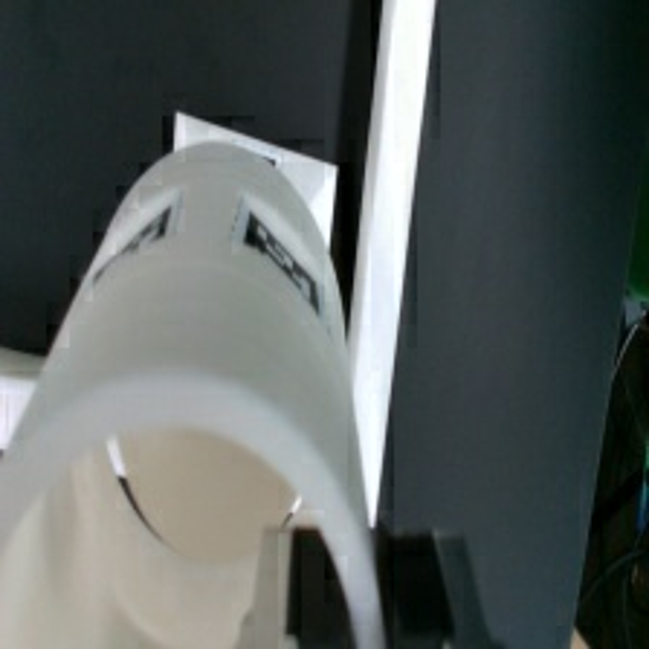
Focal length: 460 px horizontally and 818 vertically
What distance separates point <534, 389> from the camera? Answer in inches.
Roughly 11.1 in.
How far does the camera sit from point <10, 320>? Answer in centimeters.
Roughly 24.0 cm.
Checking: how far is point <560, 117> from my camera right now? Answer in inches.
Roughly 10.7 in.
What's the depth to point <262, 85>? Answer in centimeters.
Roughly 24.7 cm.
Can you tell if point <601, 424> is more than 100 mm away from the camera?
Yes.
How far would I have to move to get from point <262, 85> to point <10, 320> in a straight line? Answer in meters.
Roughly 0.149 m.
